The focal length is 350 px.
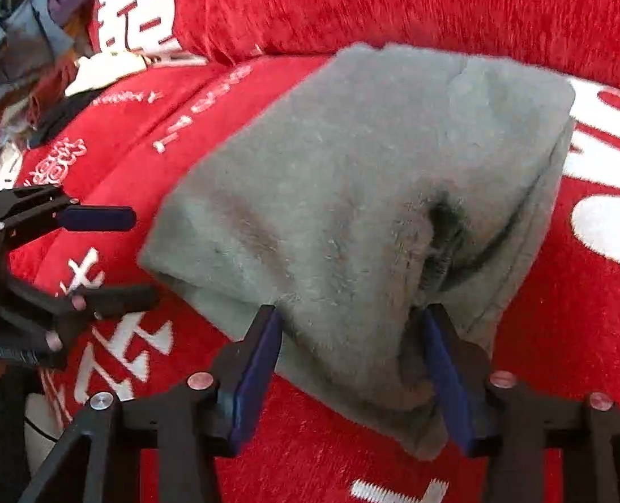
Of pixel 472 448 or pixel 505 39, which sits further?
pixel 505 39

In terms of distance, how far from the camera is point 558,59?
7.86 inches

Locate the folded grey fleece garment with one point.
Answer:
(358, 202)

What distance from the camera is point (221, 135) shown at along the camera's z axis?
33.3 cm

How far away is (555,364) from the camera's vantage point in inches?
4.95

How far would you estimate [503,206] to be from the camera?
0.139 m

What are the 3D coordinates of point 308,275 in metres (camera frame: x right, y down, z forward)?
(-0.001, 0.010, 0.140)

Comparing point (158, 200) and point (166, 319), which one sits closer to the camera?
point (166, 319)

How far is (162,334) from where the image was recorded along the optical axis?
0.204 metres

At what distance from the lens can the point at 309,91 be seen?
246 mm

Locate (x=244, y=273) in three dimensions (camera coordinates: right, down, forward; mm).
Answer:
(-30, 10, 158)

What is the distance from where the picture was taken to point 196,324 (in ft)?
0.656

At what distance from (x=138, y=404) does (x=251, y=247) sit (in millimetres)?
95

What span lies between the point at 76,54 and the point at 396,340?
100.4 cm

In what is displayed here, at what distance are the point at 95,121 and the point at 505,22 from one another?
2.139ft

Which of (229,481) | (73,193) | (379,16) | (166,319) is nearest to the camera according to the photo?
(229,481)

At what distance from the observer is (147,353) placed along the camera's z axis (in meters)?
0.200

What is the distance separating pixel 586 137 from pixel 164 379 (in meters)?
0.332
